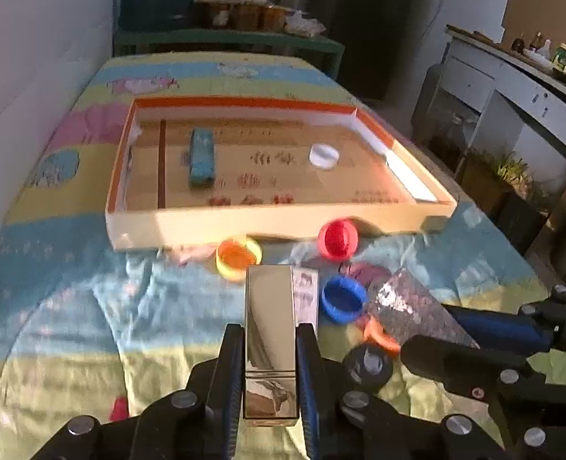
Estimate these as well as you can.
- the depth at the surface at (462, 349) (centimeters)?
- Close to 11.0 cm.
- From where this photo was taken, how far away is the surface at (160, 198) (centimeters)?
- Roughly 26.6 cm.
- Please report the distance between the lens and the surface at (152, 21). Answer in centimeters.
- Estimated at 88.3 cm.
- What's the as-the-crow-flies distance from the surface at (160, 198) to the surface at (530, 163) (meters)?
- The distance is about 1.656 m.
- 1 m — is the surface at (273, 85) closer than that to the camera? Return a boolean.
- True
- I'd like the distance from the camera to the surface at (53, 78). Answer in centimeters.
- Looks like 34.2 cm.
